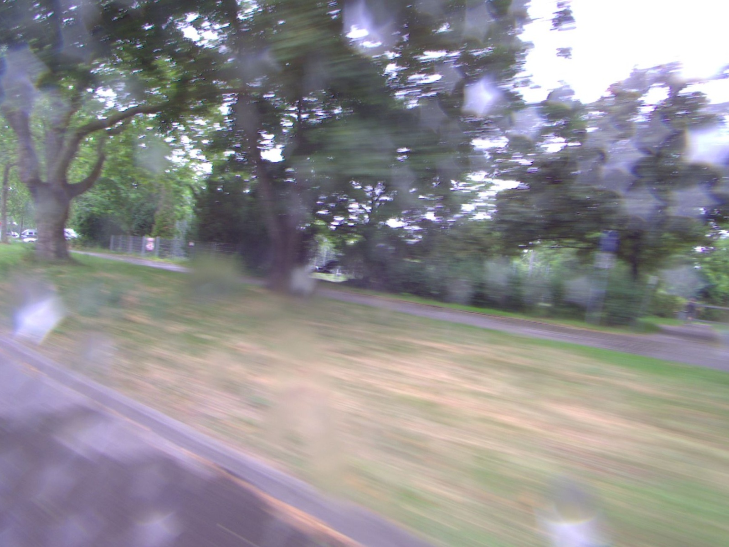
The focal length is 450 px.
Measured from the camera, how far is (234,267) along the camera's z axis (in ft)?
76.6

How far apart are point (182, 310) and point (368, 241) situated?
13.9m

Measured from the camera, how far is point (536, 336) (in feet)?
32.8

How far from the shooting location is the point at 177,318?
7.88 meters

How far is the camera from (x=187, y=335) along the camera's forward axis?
22.5 ft

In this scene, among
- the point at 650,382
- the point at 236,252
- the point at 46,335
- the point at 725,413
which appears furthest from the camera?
the point at 236,252

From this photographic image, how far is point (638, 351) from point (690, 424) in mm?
5522

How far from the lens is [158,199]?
35485mm

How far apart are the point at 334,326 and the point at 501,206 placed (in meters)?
12.2

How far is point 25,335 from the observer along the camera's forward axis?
6.71 m

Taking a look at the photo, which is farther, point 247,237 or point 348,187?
point 247,237

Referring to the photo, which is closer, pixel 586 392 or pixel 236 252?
pixel 586 392

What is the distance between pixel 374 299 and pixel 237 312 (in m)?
8.15

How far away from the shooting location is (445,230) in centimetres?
1939

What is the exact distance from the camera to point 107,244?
131ft

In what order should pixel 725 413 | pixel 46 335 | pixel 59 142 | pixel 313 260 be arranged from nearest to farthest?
1. pixel 725 413
2. pixel 46 335
3. pixel 59 142
4. pixel 313 260

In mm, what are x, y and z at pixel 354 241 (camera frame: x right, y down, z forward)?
(-477, -1437, 21428)

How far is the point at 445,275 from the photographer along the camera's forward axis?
672 inches

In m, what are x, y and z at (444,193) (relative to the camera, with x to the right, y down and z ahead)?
(1.01, -0.97, 5.74)

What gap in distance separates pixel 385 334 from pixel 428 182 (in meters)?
2.54

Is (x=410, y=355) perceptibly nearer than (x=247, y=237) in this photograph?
Yes

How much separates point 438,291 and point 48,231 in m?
13.5

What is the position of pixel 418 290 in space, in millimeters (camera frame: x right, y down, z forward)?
(2330, 722, 19548)
